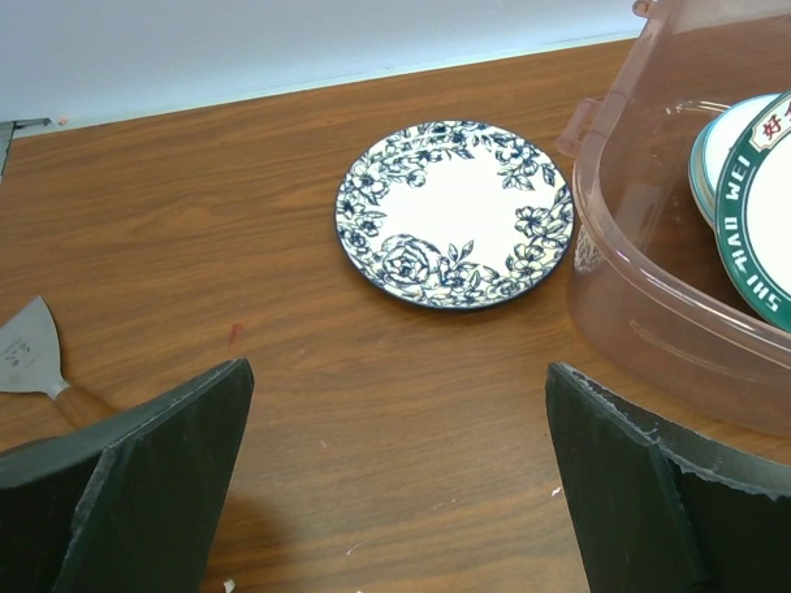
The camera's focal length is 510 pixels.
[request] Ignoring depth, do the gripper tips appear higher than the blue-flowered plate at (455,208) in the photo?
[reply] No.
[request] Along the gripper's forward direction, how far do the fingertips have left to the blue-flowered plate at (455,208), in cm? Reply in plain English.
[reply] In the pointing direction, the distance still to close between the jaws and the blue-flowered plate at (455,208) is 29.3 centimeters.
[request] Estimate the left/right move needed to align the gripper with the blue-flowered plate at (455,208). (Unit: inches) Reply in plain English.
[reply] The side-to-side move that centers the gripper on the blue-flowered plate at (455,208) is 1.6 inches right.
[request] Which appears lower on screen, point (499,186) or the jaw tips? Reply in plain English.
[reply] In the picture, the jaw tips appear lower than point (499,186).
